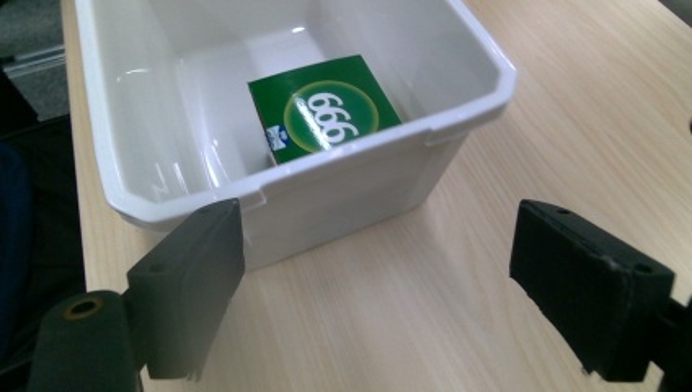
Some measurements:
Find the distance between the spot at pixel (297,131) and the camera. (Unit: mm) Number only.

197

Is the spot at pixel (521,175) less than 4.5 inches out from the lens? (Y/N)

N

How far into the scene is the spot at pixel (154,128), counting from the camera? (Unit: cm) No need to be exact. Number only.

20

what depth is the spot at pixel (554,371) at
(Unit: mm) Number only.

224

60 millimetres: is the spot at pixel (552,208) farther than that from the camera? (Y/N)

Y

